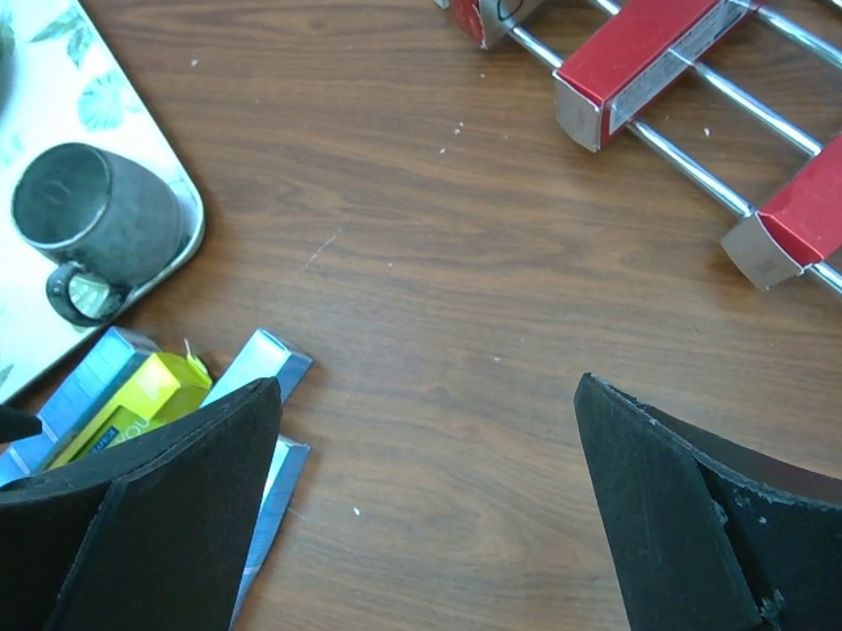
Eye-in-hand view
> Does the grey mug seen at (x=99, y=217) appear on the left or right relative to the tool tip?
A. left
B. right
A
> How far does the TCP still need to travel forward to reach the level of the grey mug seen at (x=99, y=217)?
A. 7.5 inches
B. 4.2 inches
A
